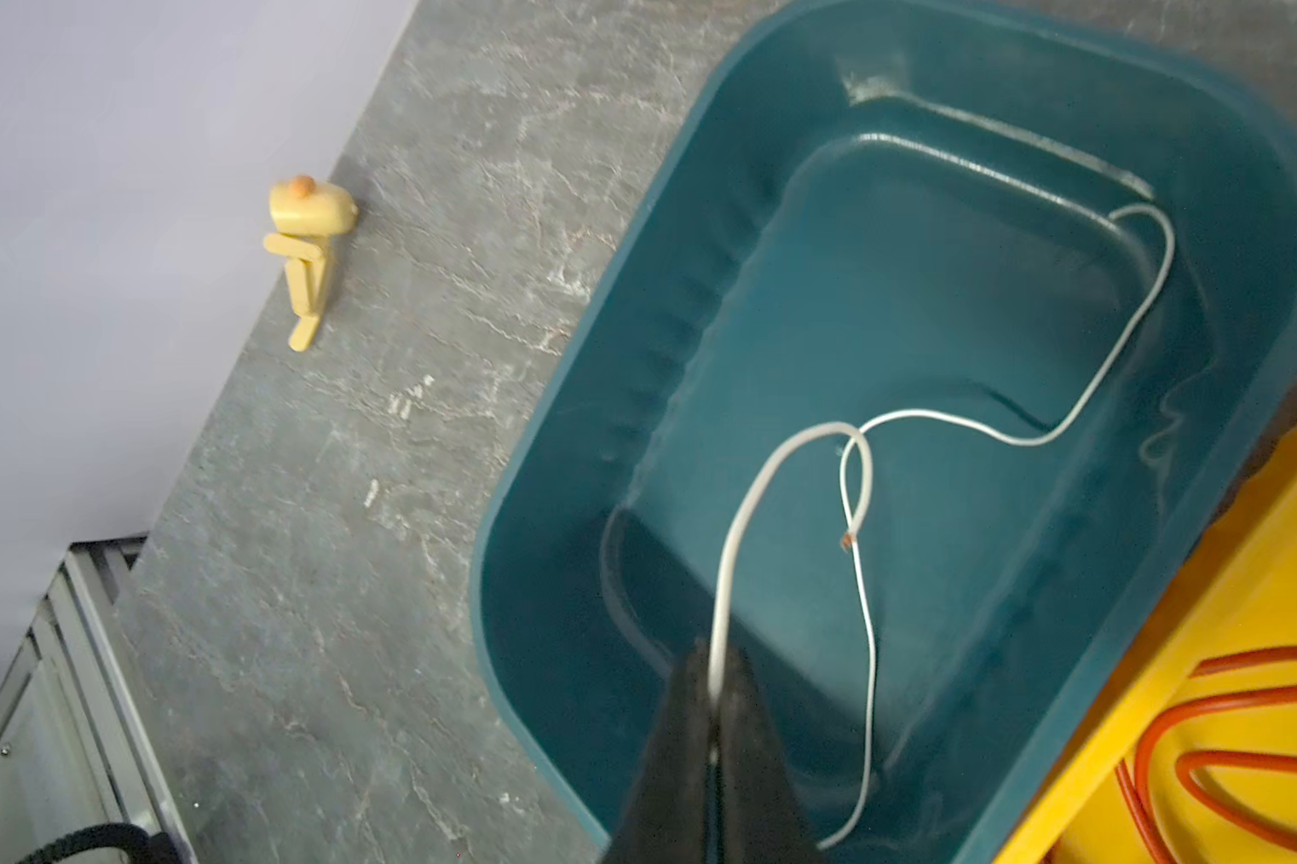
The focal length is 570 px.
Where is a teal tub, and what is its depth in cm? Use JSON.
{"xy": [856, 262], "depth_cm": 22.1}
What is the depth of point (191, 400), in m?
0.423
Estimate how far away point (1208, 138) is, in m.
0.137
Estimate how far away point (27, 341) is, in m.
0.351
